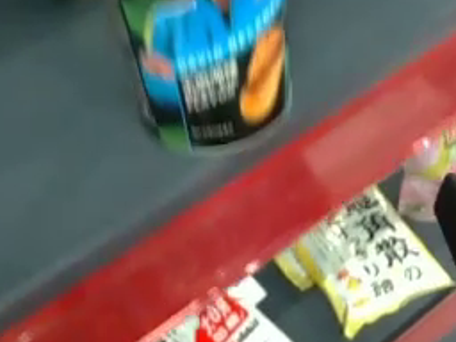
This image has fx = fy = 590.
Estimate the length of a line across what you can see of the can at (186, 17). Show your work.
Physical span ≈ 5.6 cm
Edge pixels: (119, 19), (284, 16)
Span in the image = √((284 - 119)² + (19 - 16)²) = 165 px
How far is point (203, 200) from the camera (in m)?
0.224
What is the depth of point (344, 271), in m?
0.629
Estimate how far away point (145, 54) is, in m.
0.204
